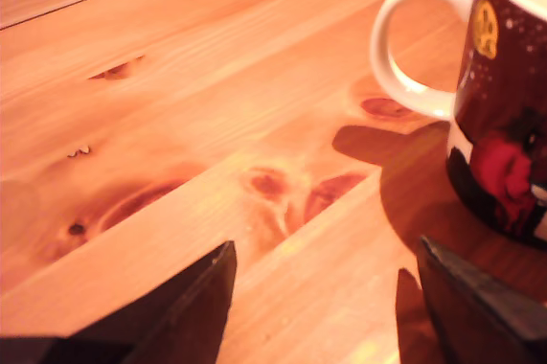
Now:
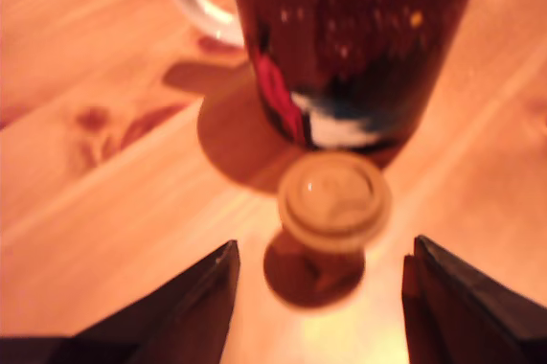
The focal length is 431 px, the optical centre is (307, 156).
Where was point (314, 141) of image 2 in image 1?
[535, 234]
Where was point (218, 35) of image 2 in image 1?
[411, 106]
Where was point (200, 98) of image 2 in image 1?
[378, 168]
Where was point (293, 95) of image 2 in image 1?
[534, 187]
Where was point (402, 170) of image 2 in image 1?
out of view
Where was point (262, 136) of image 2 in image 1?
[458, 219]
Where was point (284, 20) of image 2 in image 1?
out of view
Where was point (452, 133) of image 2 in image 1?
out of view
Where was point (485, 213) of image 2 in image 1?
out of view
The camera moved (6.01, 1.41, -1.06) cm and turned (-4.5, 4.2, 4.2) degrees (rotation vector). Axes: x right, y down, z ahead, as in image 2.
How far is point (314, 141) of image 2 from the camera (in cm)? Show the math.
In image 1: (535, 234)
Lens distortion: small
Corrected for the turn = (535, 234) rotated by (4.5, -4.2, -4.2) degrees = (498, 182)
Shift in x = 498 - 314 = 184 px
Pixels from centre = 498 - 307 = 191 px
Depth = (focal length * move right - pixels from centre * move ahead) / shift = (431 * 6.01 - 191 * (-1.06)) / 184 = (2590.31 - (-202.46)) / 184 = 2792.77 / 184 = 15.2 cm
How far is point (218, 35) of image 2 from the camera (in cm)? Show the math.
In image 1: (411, 106)
Lens distortion: small
Corrected for the turn = (411, 106) rotated by (4.5, -4.2, -4.2) degrees = (374, 66)
Shift in x = 374 - 218 = 156 px
Pixels from centre = 374 - 307 = 67 px
Depth = (focal length * move right - pixels from centre * move ahead) / shift = (431 * 6.01 - 67 * (-1.06)) / 156 = (2590.31 - (-71.02)) / 156 = 2661.33 / 156 = 17.1 cm
